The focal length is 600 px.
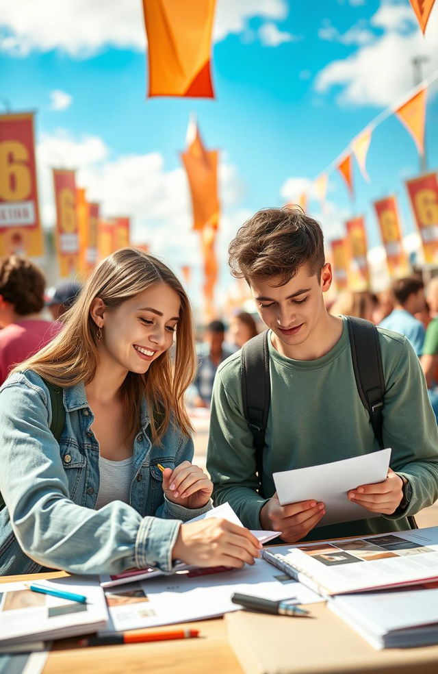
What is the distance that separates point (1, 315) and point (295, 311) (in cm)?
204

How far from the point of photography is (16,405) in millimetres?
1493

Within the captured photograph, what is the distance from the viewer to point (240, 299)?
3497 cm

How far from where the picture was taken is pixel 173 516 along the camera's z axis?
1.65 m

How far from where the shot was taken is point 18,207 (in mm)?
6617

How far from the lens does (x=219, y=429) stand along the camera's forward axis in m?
1.92

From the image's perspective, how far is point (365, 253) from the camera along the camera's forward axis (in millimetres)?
13930

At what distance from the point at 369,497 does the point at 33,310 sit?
228cm

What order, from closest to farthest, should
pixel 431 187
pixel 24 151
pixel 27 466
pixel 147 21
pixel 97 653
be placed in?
pixel 97 653 → pixel 27 466 → pixel 147 21 → pixel 24 151 → pixel 431 187

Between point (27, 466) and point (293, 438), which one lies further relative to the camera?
point (293, 438)

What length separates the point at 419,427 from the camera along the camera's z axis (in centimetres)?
181

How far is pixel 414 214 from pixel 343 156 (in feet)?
9.46

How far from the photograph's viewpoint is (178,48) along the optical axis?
2.88 meters

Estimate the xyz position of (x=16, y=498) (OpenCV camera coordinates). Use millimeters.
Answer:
(-447, 356, 1327)

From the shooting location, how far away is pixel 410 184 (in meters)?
10.2

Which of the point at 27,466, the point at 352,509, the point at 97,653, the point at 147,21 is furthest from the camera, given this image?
the point at 147,21

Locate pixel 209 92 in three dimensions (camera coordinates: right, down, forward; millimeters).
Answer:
(-50, -1218, 3010)

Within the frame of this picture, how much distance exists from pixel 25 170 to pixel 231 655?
6457 millimetres

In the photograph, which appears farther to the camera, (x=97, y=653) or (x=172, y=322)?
(x=172, y=322)

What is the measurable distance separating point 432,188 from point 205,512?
9.60 metres

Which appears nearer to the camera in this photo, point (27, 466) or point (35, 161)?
point (27, 466)

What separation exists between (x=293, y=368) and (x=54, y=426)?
73 cm

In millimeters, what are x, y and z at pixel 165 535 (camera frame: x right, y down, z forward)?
(-111, 415, 1263)
